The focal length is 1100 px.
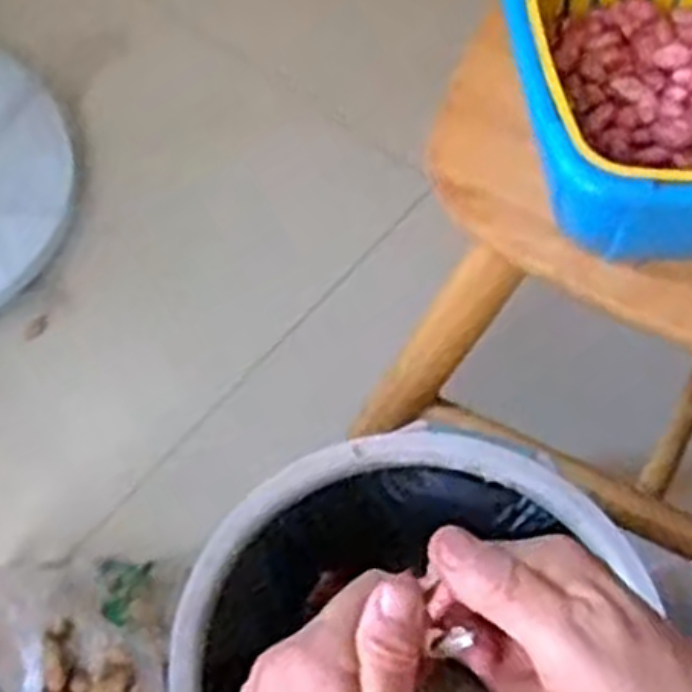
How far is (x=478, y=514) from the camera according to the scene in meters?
0.644

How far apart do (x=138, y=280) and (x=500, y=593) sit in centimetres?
78.0

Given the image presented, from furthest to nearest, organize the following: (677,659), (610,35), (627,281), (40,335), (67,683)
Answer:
(40,335) > (67,683) > (610,35) > (627,281) > (677,659)

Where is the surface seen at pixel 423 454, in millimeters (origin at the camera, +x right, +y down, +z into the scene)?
(45, 63, 636)

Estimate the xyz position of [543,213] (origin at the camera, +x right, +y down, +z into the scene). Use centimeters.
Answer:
(9.8, -6.5, 55.1)

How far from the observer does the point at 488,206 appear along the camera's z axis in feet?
1.783

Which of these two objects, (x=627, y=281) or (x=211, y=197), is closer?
(x=627, y=281)

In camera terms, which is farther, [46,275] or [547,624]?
[46,275]

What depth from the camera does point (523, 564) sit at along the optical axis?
1.236ft

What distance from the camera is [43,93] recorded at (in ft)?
3.599

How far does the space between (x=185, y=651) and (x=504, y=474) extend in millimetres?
204

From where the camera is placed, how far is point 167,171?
1.126 metres

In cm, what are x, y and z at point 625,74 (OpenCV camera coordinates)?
(14.0, -13.5, 56.2)

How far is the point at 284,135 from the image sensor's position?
1.179m

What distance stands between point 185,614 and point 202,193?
63.2cm

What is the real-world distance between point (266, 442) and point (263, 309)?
26.2 centimetres

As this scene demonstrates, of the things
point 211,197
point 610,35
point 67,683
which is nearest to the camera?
point 610,35

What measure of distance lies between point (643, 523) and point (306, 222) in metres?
0.561

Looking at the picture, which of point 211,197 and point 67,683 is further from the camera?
point 211,197

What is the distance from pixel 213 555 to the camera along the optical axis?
1.952 ft

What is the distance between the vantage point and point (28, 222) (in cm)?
104.8

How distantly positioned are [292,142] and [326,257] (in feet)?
0.407

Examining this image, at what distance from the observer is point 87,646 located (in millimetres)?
831
